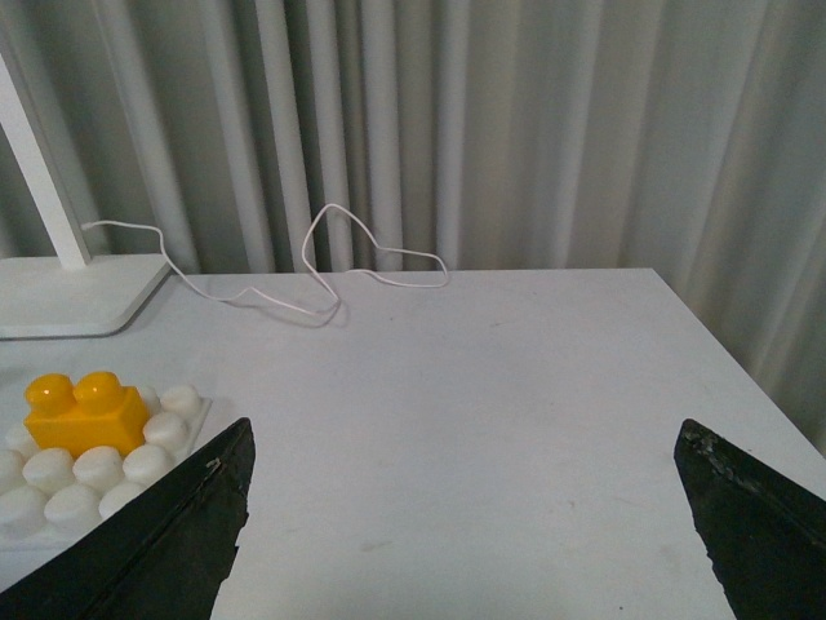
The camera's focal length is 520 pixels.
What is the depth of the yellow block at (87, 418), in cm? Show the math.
True size ≈ 5.0 cm
Opposite edges: (87, 375), (87, 450)
Size in pixels = 450 - 375 = 75 px
Distance = focal length · true size / size in pixels = 520 · 5.0 / 75 = 34.7 cm
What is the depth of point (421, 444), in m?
0.37
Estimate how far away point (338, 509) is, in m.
0.32
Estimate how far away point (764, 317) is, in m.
0.63
